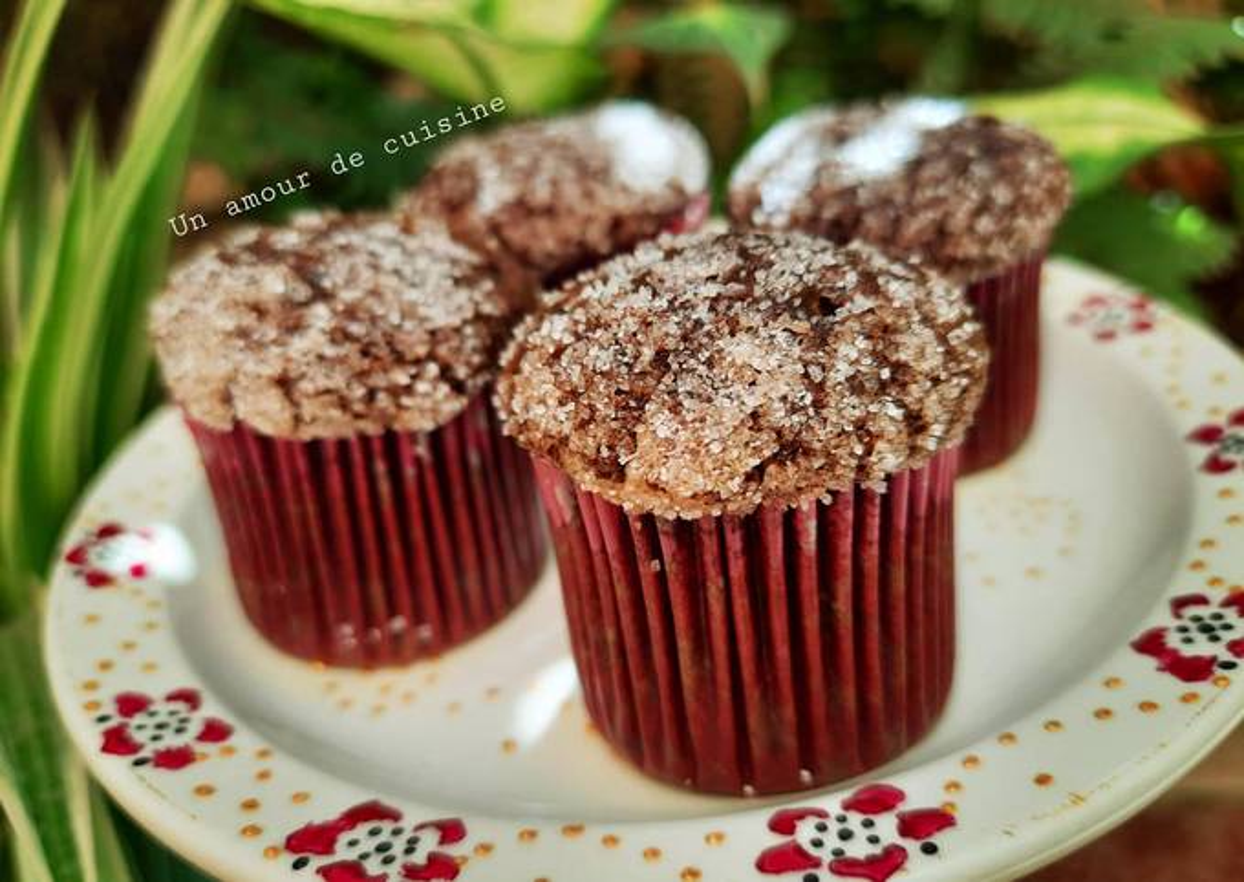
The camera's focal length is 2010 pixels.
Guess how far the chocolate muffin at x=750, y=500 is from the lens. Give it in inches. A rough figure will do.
Close to 10in.
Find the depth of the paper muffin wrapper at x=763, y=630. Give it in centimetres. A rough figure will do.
Roughly 27cm from the viewpoint.
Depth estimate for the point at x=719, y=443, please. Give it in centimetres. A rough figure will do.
26cm.
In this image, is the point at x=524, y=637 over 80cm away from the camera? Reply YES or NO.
NO
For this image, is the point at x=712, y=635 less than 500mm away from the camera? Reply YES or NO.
YES
